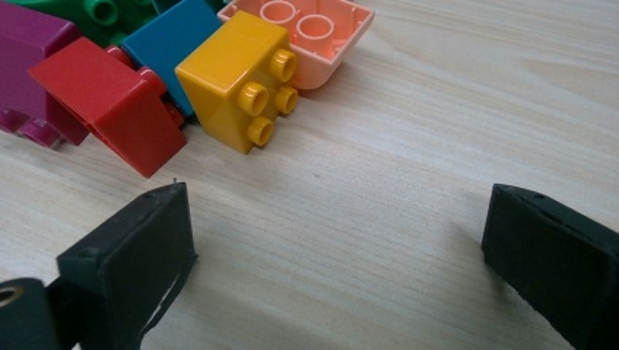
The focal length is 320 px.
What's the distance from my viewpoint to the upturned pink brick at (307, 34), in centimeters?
Maybe 11.6 centimeters.
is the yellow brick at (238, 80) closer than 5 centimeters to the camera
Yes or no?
No
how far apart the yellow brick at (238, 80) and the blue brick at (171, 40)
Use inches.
That's roughly 1.3 inches.
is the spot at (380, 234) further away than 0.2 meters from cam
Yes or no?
No
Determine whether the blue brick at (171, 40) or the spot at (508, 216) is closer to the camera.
the spot at (508, 216)
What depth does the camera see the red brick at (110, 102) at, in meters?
The depth is 0.085 meters.
